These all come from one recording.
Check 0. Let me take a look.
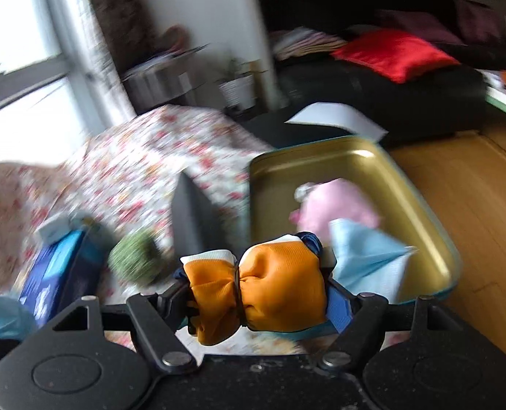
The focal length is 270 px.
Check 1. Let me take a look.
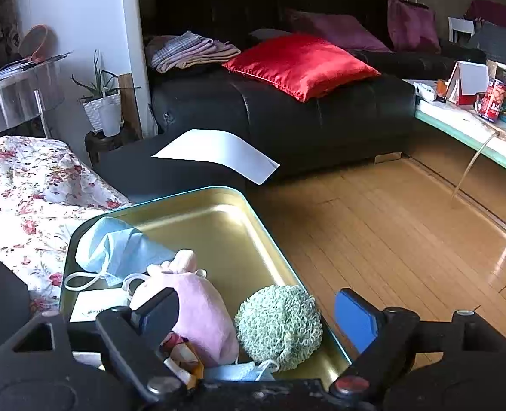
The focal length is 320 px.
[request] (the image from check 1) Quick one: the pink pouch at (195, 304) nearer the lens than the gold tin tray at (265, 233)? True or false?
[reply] true
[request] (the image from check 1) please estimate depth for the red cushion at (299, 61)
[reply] 966 millimetres
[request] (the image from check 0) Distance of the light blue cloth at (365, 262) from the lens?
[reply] 207 millimetres
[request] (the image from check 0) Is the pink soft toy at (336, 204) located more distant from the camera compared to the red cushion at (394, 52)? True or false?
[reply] false
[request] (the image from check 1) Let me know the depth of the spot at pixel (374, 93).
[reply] 1027 millimetres
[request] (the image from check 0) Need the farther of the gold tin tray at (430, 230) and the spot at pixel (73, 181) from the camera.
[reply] the spot at pixel (73, 181)
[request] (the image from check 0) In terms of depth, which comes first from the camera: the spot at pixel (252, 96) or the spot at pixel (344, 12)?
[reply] the spot at pixel (252, 96)
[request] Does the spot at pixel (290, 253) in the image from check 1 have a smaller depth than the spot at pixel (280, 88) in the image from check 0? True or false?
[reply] true
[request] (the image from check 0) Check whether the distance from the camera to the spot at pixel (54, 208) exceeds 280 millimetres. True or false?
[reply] true
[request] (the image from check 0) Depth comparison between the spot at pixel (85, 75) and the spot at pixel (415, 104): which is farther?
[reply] the spot at pixel (85, 75)
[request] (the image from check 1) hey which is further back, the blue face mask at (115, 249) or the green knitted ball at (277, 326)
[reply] the blue face mask
